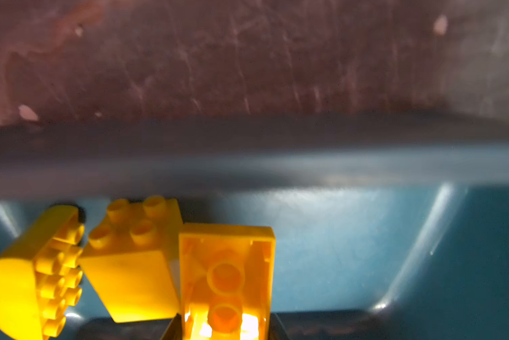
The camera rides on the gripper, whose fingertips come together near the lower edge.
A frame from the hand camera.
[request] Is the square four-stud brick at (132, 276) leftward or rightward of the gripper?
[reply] Left.
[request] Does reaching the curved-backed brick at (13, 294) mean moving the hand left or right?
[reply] Left.
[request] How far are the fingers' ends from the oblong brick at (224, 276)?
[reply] 0.029 m.
